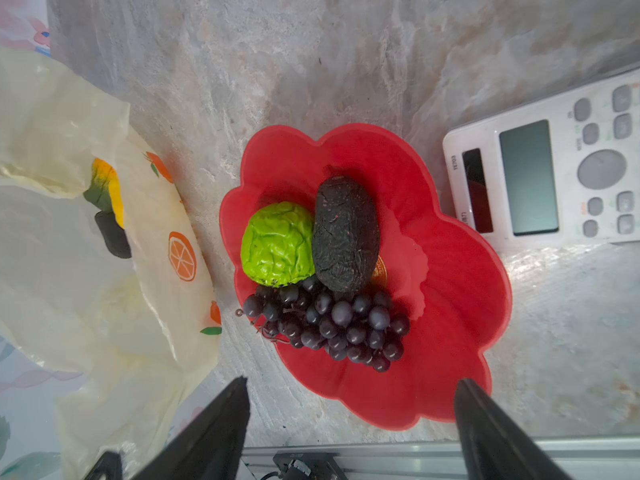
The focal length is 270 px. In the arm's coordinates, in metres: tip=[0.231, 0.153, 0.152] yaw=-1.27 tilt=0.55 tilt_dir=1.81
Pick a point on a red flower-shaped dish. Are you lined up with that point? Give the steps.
Red flower-shaped dish: at (459, 291)
Where the gripper would land: (440, 248)
Gap right in the image ≈ 0.017 m
Gap up in the image ≈ -0.025 m
Image right, in the arm's axes = (cos(yaw), sin(yaw)) = (cos(-1.27), sin(-1.27)) = (0.296, -0.955)
Image up, in the arm's axes = (-sin(yaw), cos(yaw)) = (0.955, 0.296)
Move = gap right × image right + gap up × image up = 0.017 × (0.296, -0.955) + (-0.025) × (0.955, 0.296) = (-0.019, -0.024) m
New position = tip + move = (0.231, 0.153) + (-0.019, -0.024) = (0.212, 0.129) m
Distance to move = √((-0.019)² + (-0.024)²) = 0.031 m
Lined up (within 0.02 m)? 0.031 ≥ 0.02, so no
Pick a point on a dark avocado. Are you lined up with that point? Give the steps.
Dark avocado: at (346, 233)
Where the gripper would land: (440, 248)
Gap right in the image ≈ -0.058 m
Gap up in the image ≈ 0.011 m
Image right, in the arm's axes = (cos(yaw), sin(yaw)) = (cos(-1.27), sin(-1.27)) = (0.296, -0.955)
Image up, in the arm's axes = (-sin(yaw), cos(yaw)) = (0.955, 0.296)
Move = gap right × image right + gap up × image up = -0.058 × (0.296, -0.955) + 0.011 × (0.955, 0.296) = (-0.007, 0.059) m
New position = tip + move = (0.231, 0.153) + (-0.007, 0.059) = (0.224, 0.212) m
Distance to move = √((-0.007)² + 0.059²) = 0.059 m
Lined up (within 0.02 m)? 0.059 ≥ 0.02, so no
